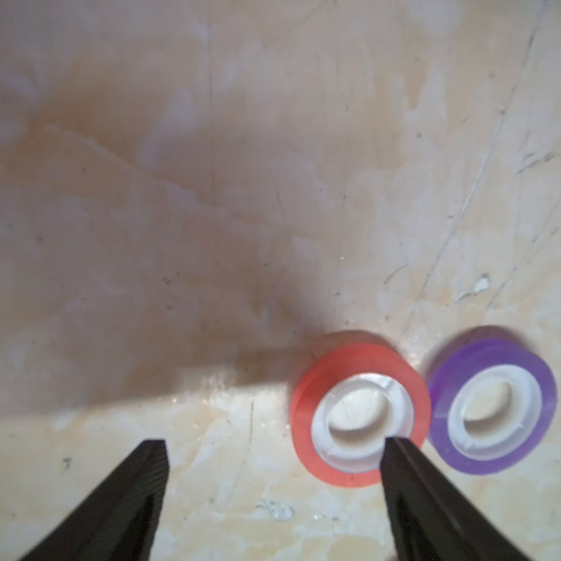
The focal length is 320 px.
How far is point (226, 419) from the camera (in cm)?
12.0
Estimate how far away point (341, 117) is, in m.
0.10
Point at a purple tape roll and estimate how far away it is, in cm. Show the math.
Location: (488, 445)
Edge pixels: (490, 339), (494, 472)
Size in the image = √((494 − 490)² + (472 − 339)²) = 133 px
Real size ≈ 5.5 cm
Depth = focal length × real size / size in the image = 320 × 5.5 / 133 = 13.2 cm
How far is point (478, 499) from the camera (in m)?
0.14
